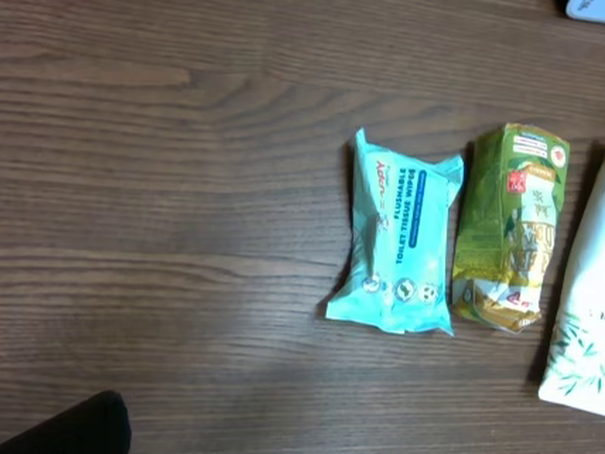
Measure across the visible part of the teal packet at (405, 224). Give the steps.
Actual size ≈ 11.0 cm
Opposite edges: (387, 332), (416, 160)
Apparent size = √((416 - 387)² + (332 - 160)²) = 174 px
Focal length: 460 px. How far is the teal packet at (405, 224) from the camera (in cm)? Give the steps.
Distance from the camera = focal length × actual size / apparent size = 460 × 11.0 / 174 = 29.1 cm
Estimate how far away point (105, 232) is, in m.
0.277
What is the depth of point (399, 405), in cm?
30.7
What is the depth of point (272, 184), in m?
0.305
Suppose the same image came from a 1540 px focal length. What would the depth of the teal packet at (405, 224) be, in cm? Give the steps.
Distance from the camera = focal length × actual size / apparent size = 1540 × 11.0 / 174 = 97.4 cm
